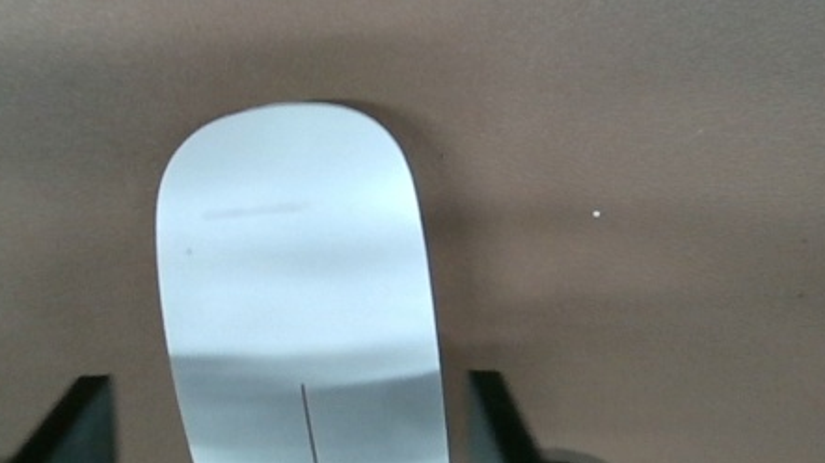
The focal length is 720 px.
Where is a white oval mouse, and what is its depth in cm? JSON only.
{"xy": [291, 248], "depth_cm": 15.1}
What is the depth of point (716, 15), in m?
0.149
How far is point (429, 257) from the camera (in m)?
0.165
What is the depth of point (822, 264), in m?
0.159
